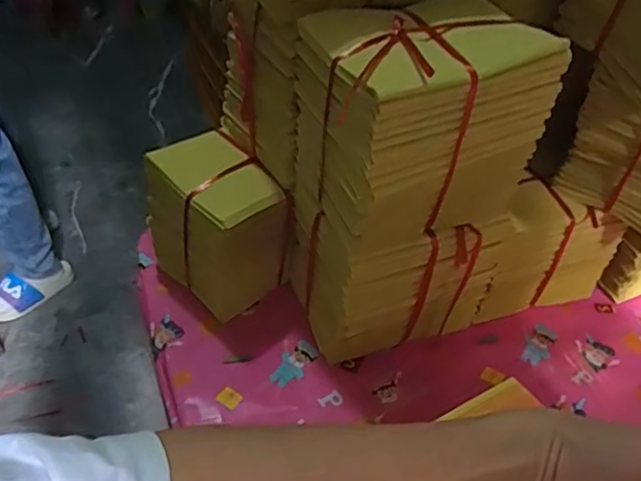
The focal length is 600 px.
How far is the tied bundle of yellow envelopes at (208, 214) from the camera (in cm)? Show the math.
Opposite edges: (216, 130), (217, 320)
True size: about 19.2 cm
Apparent size = sqrt((217 - 216)^2 + (320 - 130)^2) = 190 px
Depth = focal length * true size / apparent size = 600 * 19.2 / 190 = 60.6 cm
